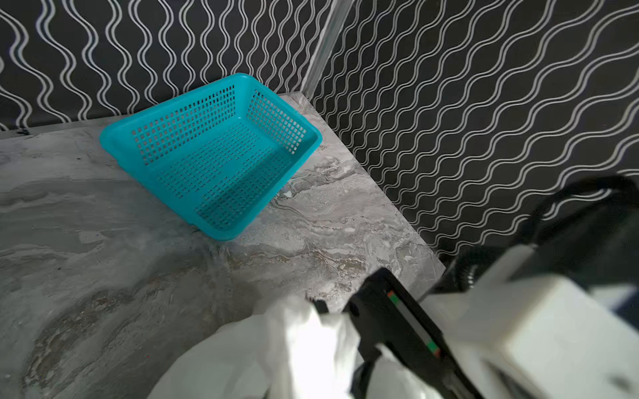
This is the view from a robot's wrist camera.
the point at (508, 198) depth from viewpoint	20 in
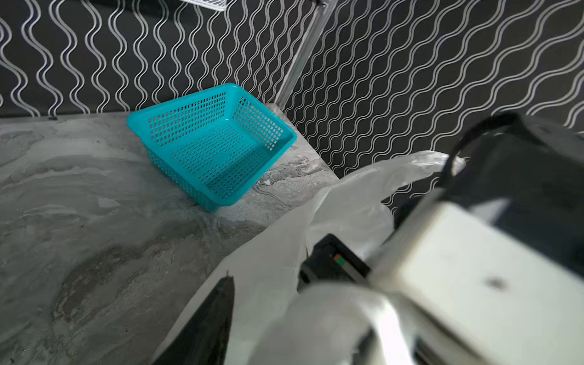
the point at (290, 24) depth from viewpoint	27 in
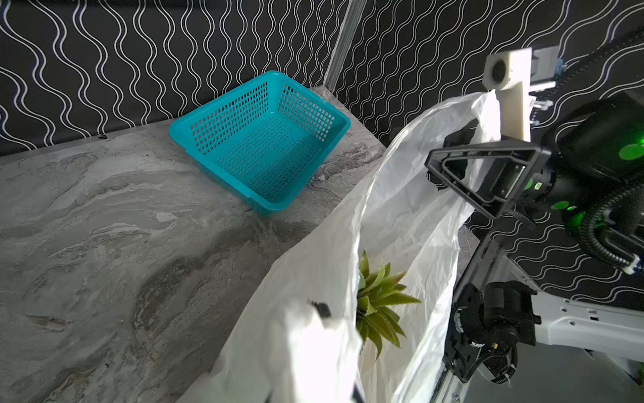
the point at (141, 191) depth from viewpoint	17 in
